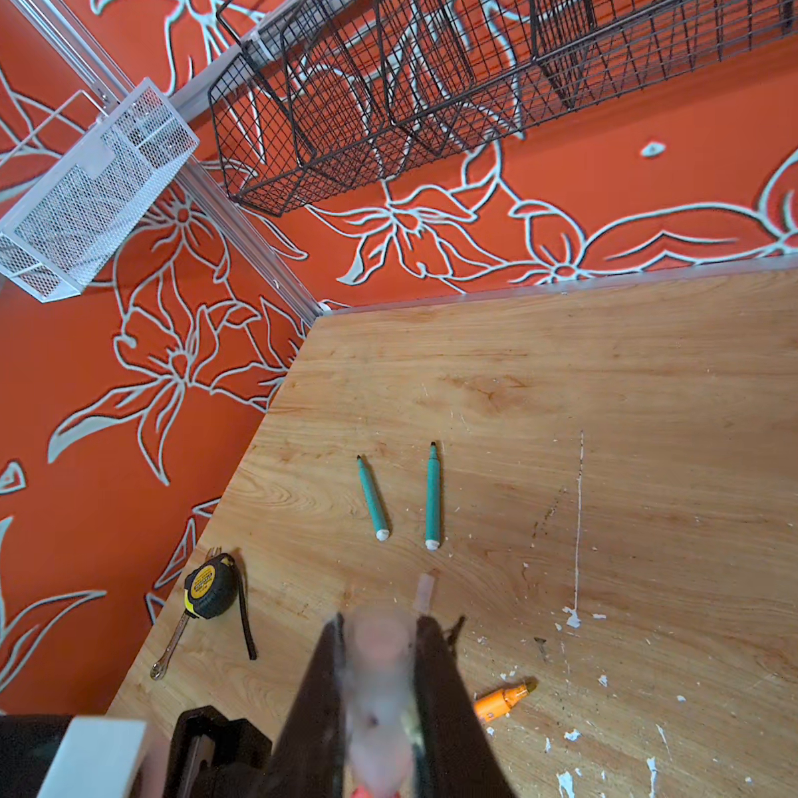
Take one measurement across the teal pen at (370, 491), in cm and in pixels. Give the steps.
True span ≈ 11.4 cm
Endpoints: (360, 456), (385, 540)
Apparent span = sqrt((385 - 360)^2 + (540 - 456)^2) = 88 px
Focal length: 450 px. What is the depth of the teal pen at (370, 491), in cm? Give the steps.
Distance = focal length * true span / apparent span = 450 * 11.4 / 88 = 58.3 cm
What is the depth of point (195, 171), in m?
0.729
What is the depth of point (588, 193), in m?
0.504
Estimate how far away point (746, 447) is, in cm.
37.9
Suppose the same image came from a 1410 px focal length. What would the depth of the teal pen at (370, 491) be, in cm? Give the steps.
Distance = focal length * true span / apparent span = 1410 * 11.4 / 88 = 182.7 cm
